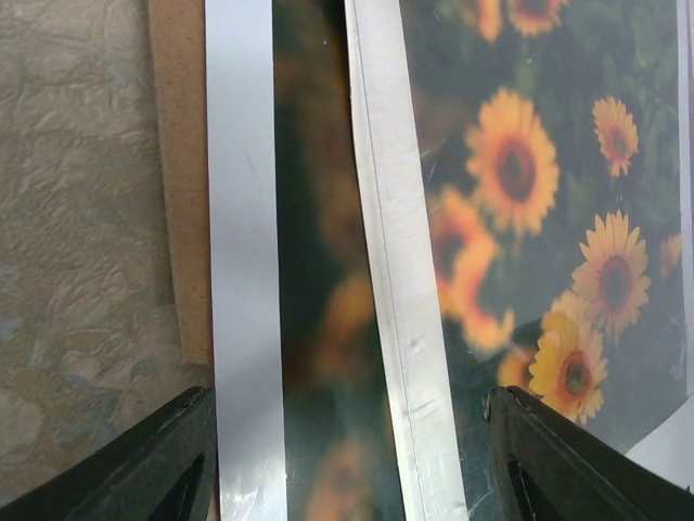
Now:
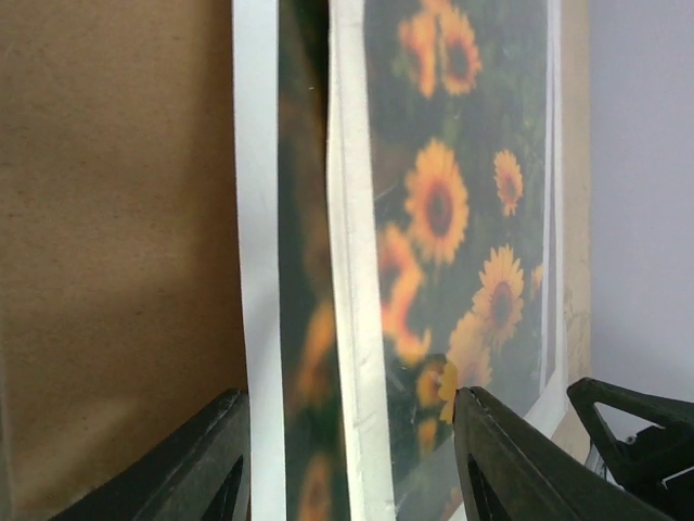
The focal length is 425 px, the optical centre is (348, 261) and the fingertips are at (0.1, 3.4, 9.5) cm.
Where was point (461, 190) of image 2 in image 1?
[546, 147]
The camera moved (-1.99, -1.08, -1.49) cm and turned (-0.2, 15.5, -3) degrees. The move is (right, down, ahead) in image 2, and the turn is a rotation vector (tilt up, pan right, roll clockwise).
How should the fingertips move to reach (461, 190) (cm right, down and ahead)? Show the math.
Same point in image 1: (546, 147)
Lens distortion: small
With the camera's turn undone = (546, 147) rotated by (0.2, -15.5, 3) degrees = (424, 162)
Disparity in x = 424 - 461 = -37 px
Pixels from centre = 424 - 348 = 76 px
Depth = (focal length * move right - pixels from centre * move ahead) / disparity = (425 * (-1.99) - 76 * (-1.49)) / (-37) = (-845.75 - (-113.24)) / (-37) = -732.51 / (-37) = 19.8 cm
Right of the camera = (x - centre x) * depth / focal length = (461 - 348) * 19.8 / 425 = 5.3 cm
Down from the camera = (y - centre y) * depth / focal length = (190 - 261) * 19.8 / 425 = -3.3 cm
Offset = (right, down, depth) - fingertips = (5.3, -3.3, 19.8) - (0.1, 3.4, 9.5) = (5.2, -6.7, 10.3) cm
Is that point where the fingertips would close? no
